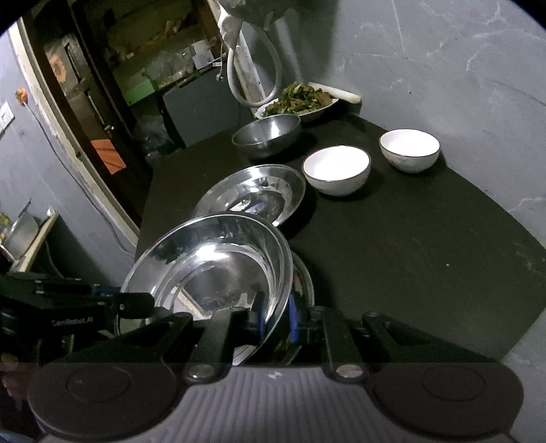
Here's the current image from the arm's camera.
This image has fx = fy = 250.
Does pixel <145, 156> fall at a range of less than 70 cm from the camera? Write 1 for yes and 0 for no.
0
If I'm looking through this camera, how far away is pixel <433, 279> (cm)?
19.9 cm
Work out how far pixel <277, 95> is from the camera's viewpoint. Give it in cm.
78.2 cm
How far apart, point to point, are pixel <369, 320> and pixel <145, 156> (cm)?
191.5 cm
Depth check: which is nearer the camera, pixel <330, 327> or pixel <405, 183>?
pixel <330, 327>
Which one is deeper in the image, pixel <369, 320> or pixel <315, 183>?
pixel <315, 183>
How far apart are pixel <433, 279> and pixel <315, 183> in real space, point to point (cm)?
17.4 cm
